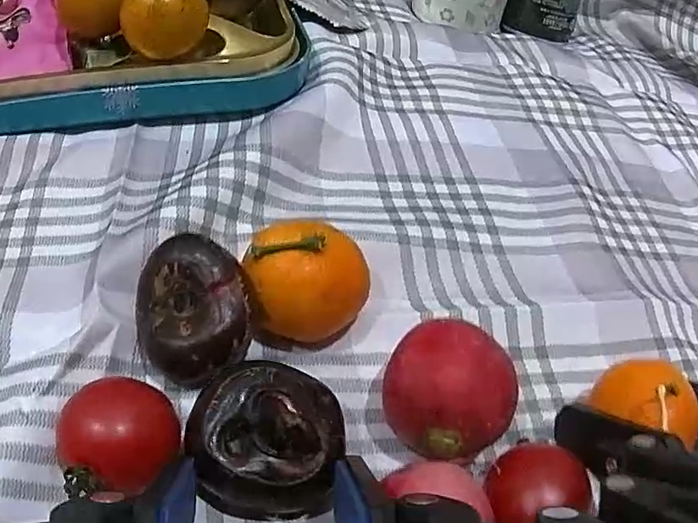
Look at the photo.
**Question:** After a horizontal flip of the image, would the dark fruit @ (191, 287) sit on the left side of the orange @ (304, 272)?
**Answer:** no

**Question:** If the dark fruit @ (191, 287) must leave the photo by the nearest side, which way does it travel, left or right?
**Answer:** left

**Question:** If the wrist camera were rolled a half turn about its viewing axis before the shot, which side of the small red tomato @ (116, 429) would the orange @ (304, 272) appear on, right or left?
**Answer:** left

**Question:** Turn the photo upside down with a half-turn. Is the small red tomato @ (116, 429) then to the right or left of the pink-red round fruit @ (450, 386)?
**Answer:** right

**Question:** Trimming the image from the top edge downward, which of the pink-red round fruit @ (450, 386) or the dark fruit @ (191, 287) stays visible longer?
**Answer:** the pink-red round fruit

